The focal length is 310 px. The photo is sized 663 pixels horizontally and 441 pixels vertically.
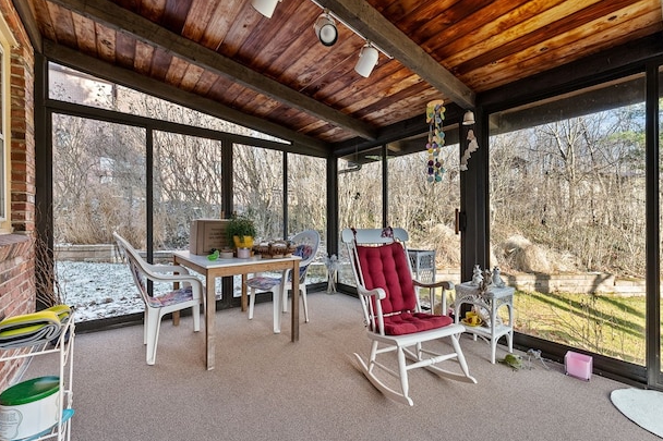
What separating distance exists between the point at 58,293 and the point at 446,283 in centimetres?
346

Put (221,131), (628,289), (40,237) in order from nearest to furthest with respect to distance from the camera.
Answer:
(628,289), (40,237), (221,131)

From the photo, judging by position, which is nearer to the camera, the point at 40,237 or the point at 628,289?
the point at 628,289

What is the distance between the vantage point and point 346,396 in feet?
6.83

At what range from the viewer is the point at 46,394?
4.12 ft

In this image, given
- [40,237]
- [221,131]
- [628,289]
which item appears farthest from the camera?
[221,131]

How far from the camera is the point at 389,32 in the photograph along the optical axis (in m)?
2.11

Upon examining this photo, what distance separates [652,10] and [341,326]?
11.2 ft

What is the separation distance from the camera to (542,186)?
276 cm

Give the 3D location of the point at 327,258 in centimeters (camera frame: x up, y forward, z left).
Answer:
(-61, 499, 6)

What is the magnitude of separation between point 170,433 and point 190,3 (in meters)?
2.75

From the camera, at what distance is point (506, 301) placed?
269 cm

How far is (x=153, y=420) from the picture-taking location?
1.85 meters

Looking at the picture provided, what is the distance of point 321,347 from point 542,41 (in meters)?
2.99

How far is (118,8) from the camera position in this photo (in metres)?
2.30

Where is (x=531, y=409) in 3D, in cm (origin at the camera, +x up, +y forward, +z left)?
(-117, 192, -123)

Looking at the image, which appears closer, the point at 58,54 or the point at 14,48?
the point at 14,48

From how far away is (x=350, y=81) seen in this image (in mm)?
3070

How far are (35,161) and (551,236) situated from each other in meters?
4.66

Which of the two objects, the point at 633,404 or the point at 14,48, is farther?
the point at 14,48

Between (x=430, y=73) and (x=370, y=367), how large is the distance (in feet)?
7.60

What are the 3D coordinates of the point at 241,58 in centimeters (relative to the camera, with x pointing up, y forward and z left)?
(148, 285, 82)

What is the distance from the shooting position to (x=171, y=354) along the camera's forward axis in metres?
2.71
